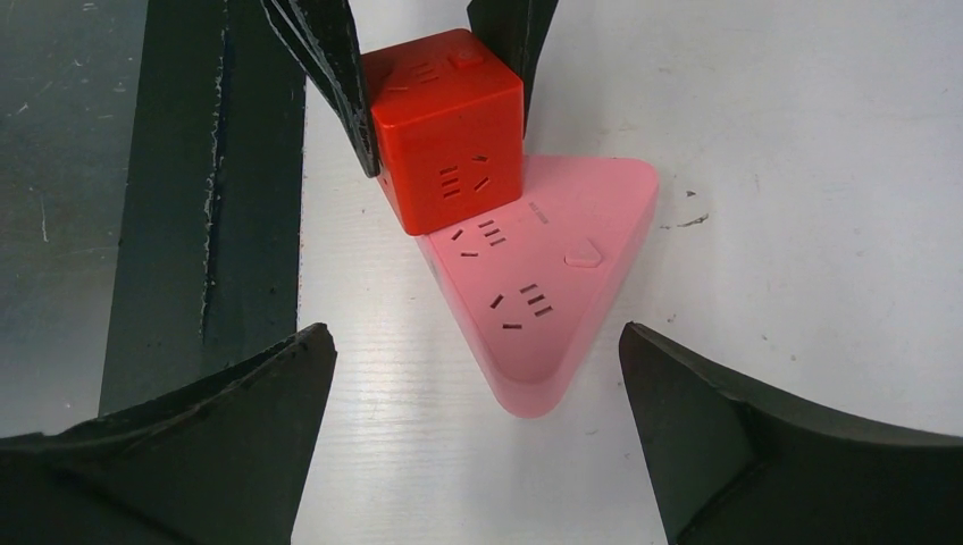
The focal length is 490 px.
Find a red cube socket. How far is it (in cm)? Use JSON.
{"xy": [446, 91], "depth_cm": 18.8}
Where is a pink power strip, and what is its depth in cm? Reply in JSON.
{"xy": [529, 263], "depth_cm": 20.6}
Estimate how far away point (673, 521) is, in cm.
11.1
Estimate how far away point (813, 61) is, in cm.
27.6
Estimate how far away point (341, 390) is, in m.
0.278
